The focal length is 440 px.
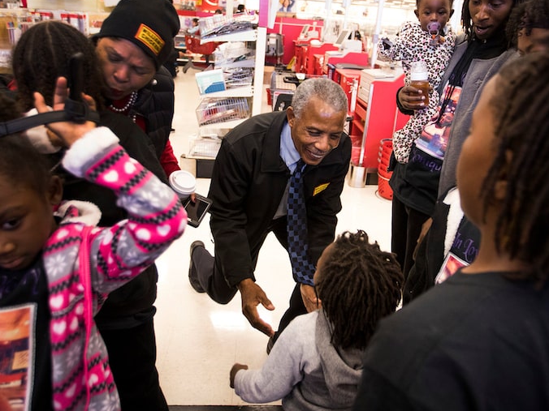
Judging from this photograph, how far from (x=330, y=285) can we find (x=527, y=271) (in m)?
0.73

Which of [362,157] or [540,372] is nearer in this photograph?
[540,372]

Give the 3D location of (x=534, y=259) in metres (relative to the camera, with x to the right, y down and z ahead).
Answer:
(0.32, 0.07, 0.53)

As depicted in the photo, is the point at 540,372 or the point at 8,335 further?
the point at 8,335

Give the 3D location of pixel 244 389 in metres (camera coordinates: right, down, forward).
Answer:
(-0.10, 0.61, 1.46)

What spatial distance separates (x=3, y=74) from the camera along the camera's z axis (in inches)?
59.3

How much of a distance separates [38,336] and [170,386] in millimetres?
1286

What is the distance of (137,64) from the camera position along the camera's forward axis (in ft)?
5.16

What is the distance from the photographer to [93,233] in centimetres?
101

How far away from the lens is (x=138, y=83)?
1.62m

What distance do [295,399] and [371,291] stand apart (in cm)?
45

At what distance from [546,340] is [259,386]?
3.38 ft

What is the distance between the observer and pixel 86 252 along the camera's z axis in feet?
3.19

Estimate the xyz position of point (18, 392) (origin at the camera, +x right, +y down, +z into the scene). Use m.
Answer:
(-0.55, 0.40, 0.98)

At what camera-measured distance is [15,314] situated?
3.14 ft

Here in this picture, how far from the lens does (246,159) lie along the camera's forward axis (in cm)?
199

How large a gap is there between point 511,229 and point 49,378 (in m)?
0.98

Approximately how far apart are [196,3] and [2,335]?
2621cm

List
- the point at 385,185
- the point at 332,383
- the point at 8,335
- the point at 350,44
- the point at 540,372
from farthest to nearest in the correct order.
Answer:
the point at 350,44, the point at 385,185, the point at 332,383, the point at 8,335, the point at 540,372

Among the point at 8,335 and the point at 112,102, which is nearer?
the point at 8,335

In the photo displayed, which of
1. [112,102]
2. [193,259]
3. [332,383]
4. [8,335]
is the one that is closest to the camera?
[8,335]

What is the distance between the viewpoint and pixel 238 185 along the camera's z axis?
202 cm

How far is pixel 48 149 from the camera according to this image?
3.45 ft
